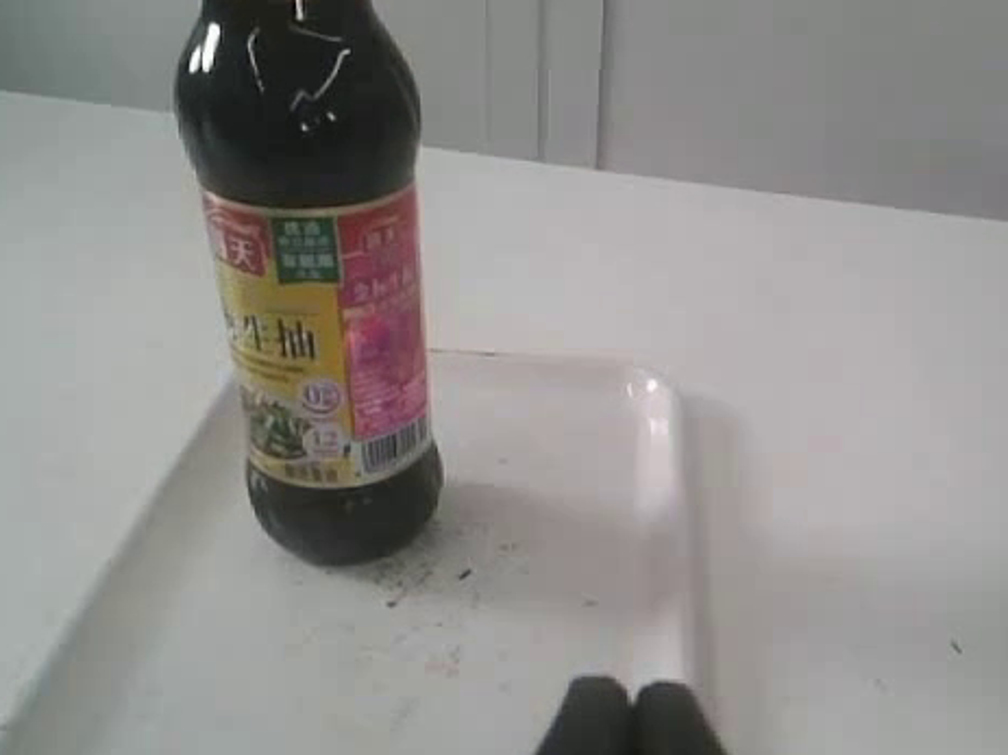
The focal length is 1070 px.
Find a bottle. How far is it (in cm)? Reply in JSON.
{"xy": [297, 103], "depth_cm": 28.7}
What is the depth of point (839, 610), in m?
0.37
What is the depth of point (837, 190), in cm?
107.7
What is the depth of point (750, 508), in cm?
42.0
